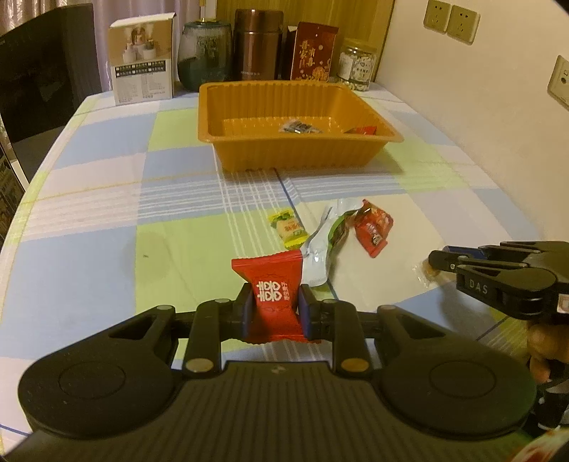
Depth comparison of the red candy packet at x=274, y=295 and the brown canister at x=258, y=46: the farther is the brown canister.
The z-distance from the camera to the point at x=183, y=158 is 35 cm.
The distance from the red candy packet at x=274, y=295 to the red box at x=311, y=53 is 60 cm.
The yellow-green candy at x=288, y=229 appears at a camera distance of 27 cm.
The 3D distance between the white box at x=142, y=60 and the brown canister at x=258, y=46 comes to 25 cm.
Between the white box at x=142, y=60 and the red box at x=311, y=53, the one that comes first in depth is the white box.
